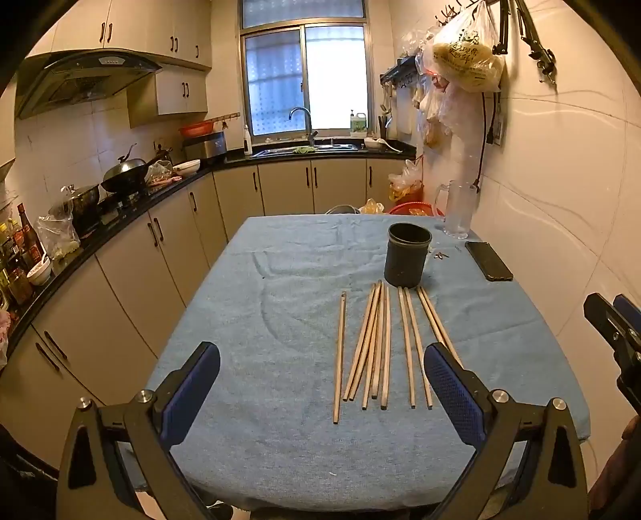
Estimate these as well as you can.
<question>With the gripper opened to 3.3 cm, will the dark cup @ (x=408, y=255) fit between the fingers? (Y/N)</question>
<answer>N.</answer>
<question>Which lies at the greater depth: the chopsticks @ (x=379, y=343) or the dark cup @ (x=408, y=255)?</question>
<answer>The dark cup.</answer>
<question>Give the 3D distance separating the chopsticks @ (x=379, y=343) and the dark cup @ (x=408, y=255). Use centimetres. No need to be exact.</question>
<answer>16 cm.</answer>
